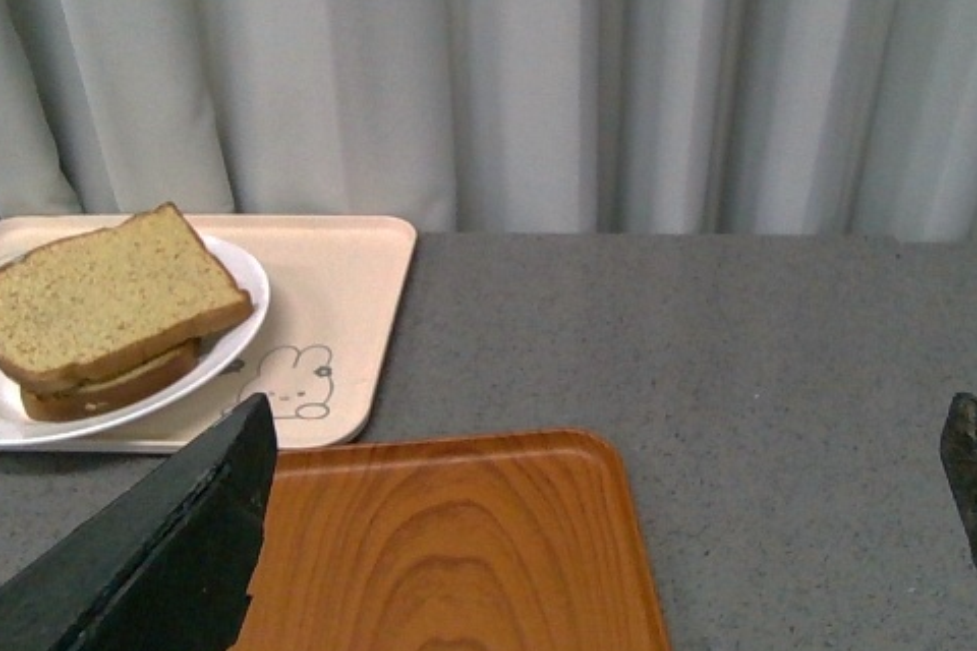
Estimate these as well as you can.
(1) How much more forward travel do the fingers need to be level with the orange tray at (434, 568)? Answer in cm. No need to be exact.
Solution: 19 centimeters
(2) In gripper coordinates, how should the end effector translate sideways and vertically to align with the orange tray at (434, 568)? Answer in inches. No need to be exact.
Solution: left by 2 inches, then down by 11 inches
